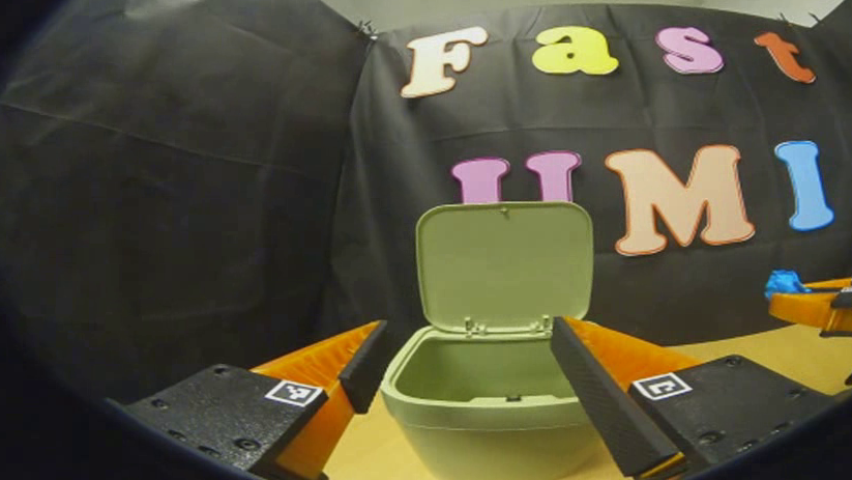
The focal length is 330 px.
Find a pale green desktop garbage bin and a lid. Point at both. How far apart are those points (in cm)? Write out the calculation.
Pale green desktop garbage bin: at (491, 385), depth: about 34.1 cm
Lid: at (504, 253), depth: about 34.3 cm
Gap across the image: about 19.8 cm
Depth gap = 34.3 - 34.1 = 0.2 cm
Distance = sqrt(gap across the image^2 + depth gap^2) = sqrt(19.8^2 + 0.2^2) = 19.8 cm
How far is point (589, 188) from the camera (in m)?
0.694
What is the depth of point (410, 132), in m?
0.900
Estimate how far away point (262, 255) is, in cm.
61.7
